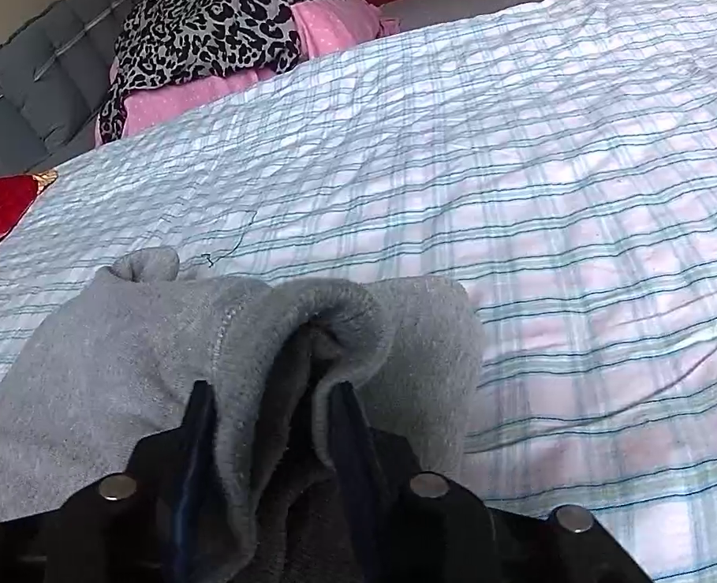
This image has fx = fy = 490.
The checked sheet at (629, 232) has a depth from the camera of 23.4 cm.
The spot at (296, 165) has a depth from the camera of 48.3 cm.
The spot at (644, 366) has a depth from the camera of 17.3 cm.
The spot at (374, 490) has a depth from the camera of 7.7 cm.
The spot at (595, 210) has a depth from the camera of 26.0 cm.
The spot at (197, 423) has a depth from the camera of 8.8 cm.
